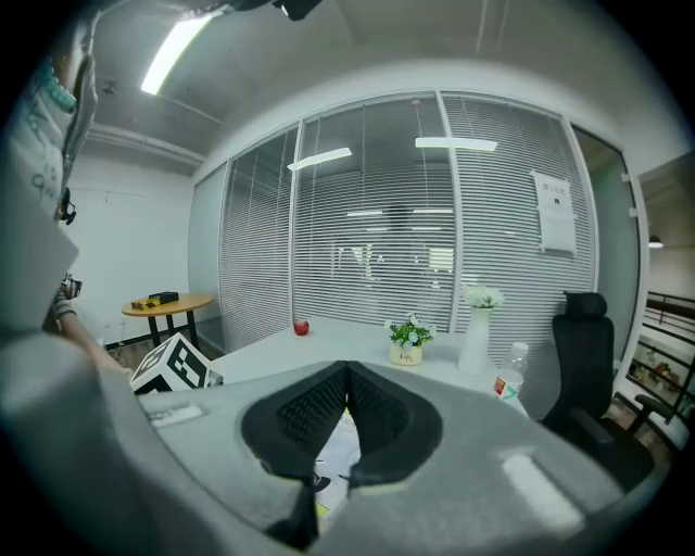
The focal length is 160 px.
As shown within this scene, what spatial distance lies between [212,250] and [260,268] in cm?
99.4

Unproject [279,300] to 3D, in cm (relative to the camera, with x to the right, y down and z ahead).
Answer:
(-58.5, 17.3, 131.9)

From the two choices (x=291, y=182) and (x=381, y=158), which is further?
(x=291, y=182)

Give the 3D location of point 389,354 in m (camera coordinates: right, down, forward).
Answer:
(0.160, 0.296, 0.605)

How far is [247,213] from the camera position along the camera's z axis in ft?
4.685

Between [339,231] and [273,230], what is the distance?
636 mm

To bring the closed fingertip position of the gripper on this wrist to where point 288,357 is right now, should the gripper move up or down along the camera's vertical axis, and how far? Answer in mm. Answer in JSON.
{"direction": "down", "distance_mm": 255}

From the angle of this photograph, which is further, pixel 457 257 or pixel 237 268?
pixel 237 268

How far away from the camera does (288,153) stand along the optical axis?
1.222 meters

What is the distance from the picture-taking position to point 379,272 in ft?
3.281

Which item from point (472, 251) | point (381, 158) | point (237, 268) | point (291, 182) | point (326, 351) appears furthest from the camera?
point (237, 268)

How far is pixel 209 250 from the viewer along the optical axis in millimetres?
1725

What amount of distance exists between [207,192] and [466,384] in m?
3.157

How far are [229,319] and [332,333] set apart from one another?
153.0 cm

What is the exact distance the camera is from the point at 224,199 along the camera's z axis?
155.9 centimetres

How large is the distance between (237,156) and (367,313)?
2.302 m

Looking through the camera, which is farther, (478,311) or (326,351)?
(326,351)

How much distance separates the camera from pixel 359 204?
101.8 cm

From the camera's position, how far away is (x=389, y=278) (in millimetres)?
980

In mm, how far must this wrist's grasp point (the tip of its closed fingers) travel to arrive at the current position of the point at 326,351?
615

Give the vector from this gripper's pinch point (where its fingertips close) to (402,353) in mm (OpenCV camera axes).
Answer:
(203, 218, 451)

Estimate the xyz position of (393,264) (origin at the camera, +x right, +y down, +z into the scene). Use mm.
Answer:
(270, -93, 967)

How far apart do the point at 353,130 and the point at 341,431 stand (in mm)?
1630

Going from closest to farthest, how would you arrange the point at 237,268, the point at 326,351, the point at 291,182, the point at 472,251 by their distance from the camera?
1. the point at 326,351
2. the point at 472,251
3. the point at 291,182
4. the point at 237,268

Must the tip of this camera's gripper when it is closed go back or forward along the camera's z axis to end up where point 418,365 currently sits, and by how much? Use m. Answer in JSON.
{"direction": "forward", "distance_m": 0.444}

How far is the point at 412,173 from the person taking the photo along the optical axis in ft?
2.899

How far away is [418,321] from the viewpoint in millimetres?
572
